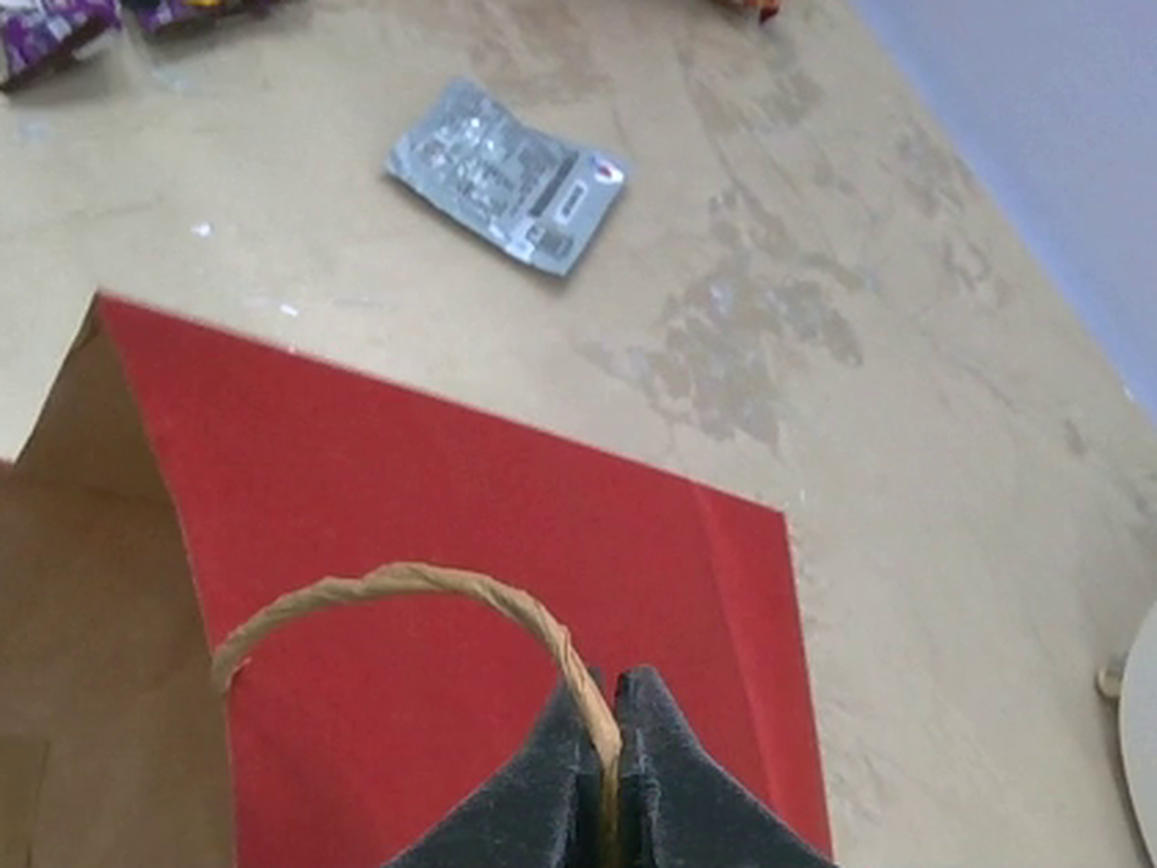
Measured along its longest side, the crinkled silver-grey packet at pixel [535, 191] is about one hundred three millimetres.
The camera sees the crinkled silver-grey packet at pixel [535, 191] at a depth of five hundred sixty millimetres.
